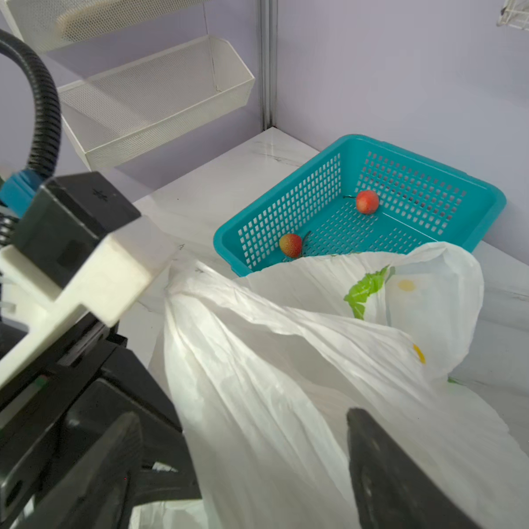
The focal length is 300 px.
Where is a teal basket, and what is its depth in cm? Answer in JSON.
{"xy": [436, 204], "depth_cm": 48.1}
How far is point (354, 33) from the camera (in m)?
0.530
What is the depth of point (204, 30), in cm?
58.7
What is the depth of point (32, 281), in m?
0.099
